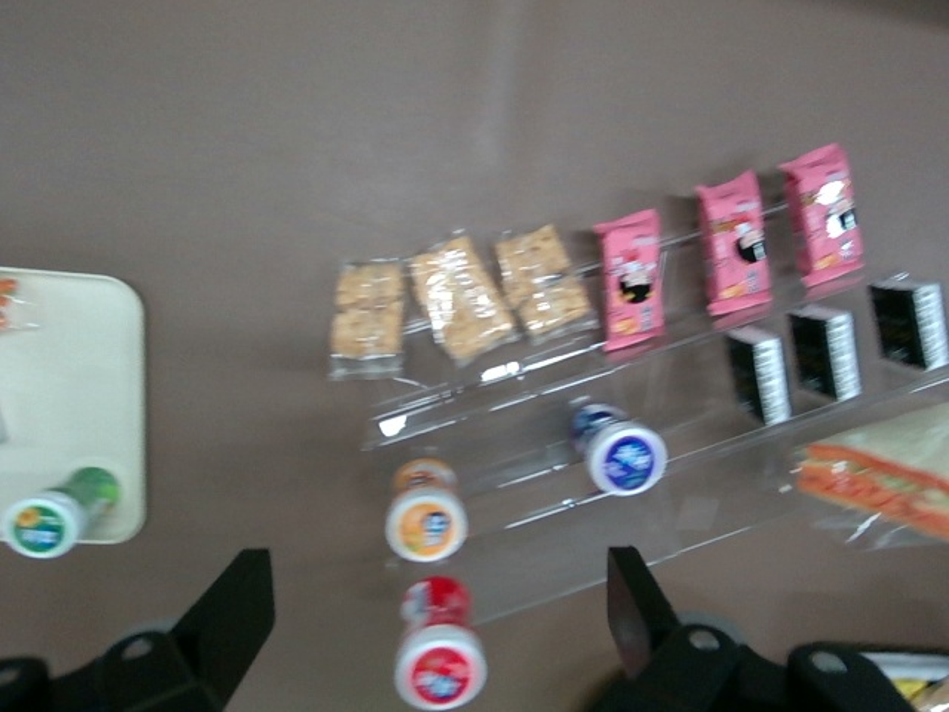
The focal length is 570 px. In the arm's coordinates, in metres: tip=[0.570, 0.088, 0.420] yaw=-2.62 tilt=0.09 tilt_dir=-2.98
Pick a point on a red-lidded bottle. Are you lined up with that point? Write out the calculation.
Red-lidded bottle: pixel (441, 660)
Spot straight below the gripper: (436, 342)
Error right in the image ~ -0.005 m
Error up in the image ~ -0.183 m
Image right, in the arm's axes = (cos(yaw), sin(yaw)) = (cos(-2.62), sin(-2.62)) = (-0.867, -0.498)
Image up, in the arm's axes = (-sin(yaw), cos(yaw)) = (0.498, -0.867)
Move = error right * image right + error up * image up = -0.005 * (-0.867, -0.498) + (-0.183) * (0.498, -0.867) = (-0.087, 0.161) m
Goal = tip + move = (0.570, 0.088) + (-0.087, 0.161) = (0.483, 0.249) m
Length of the move = sqrt((-0.087)**2 + 0.161**2) = 0.183 m
Lined up (within 0.02 m)? 0.183 >= 0.02, so no
